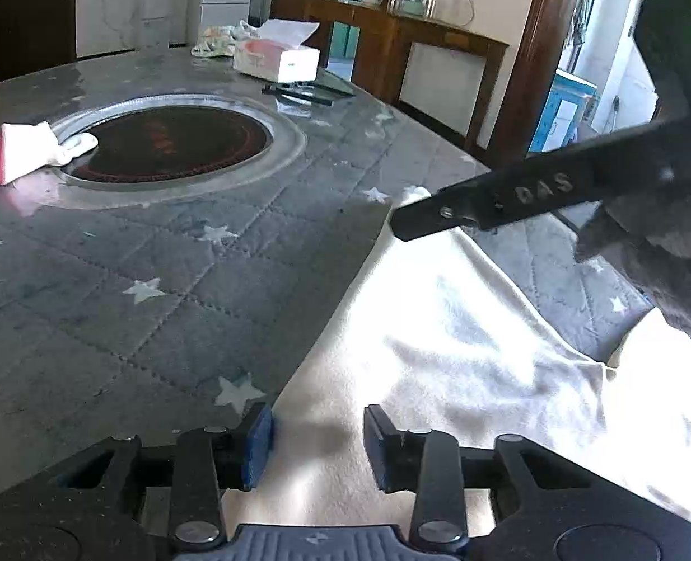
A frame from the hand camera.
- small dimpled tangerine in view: No.
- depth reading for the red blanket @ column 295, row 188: Not in this picture.
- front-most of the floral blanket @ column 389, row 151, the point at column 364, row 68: Not found.
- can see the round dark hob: Yes.
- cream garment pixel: column 434, row 333
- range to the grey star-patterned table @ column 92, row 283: 8.4 in.
